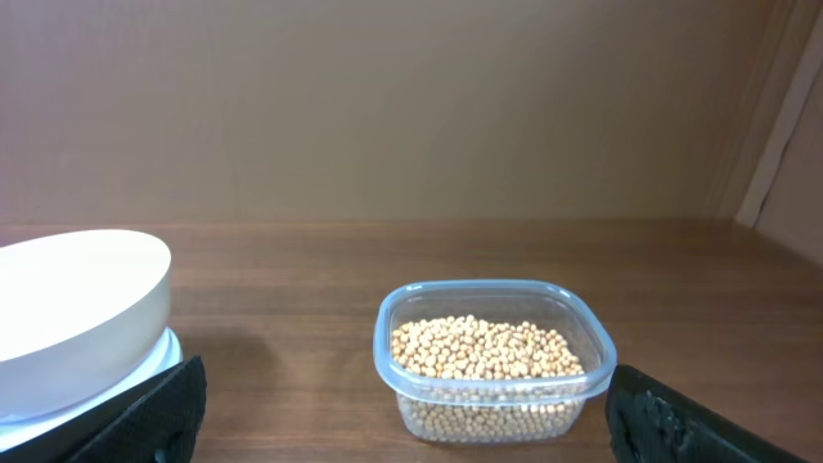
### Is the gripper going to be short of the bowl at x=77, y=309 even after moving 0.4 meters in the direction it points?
No

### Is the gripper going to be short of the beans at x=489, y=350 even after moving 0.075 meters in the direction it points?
Yes

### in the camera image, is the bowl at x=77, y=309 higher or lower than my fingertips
Higher

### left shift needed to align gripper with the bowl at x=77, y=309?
Yes

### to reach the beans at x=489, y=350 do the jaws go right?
Yes

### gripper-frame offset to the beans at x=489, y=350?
0.058 meters to the right; 0.134 meters down; 0.168 meters forward

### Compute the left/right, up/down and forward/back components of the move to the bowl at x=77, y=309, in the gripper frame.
0.282 meters to the left; 0.135 meters down; 0.218 meters forward

